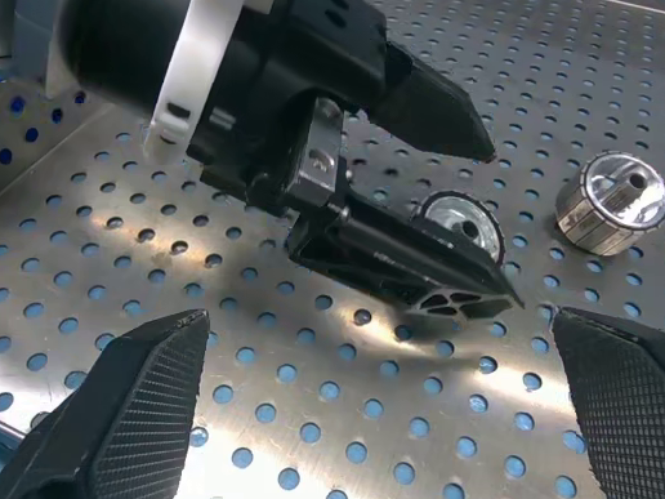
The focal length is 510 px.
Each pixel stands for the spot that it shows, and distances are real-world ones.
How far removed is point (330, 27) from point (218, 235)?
0.102m

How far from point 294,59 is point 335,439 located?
11.2cm

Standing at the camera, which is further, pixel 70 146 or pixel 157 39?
pixel 70 146

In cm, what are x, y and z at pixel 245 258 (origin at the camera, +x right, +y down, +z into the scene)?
(-3.4, 0.4, 20.2)

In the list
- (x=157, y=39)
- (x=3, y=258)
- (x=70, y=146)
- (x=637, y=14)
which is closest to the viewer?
(x=157, y=39)

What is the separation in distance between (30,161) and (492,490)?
225 millimetres

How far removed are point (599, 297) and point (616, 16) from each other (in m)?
0.253

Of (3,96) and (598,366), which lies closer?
(598,366)

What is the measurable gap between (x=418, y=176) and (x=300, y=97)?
0.117 m

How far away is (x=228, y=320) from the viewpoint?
18.4 centimetres

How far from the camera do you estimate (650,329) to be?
8.1 centimetres

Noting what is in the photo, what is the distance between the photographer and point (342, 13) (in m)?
0.141

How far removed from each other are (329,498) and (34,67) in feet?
0.452

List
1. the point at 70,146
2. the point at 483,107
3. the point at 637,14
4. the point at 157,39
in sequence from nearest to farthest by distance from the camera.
the point at 157,39 → the point at 70,146 → the point at 483,107 → the point at 637,14

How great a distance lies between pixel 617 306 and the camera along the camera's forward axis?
0.203m

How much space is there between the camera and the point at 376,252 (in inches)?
5.59

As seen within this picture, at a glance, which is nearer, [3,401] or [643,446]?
[643,446]

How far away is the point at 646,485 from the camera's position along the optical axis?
0.073 meters

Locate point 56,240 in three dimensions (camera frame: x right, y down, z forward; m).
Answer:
(-0.109, -0.004, 0.199)

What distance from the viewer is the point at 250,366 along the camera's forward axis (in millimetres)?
173

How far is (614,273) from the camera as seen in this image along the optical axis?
0.700 feet

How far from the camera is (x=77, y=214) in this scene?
0.210 metres

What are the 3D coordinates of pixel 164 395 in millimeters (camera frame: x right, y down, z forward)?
(-25, 22, 76)
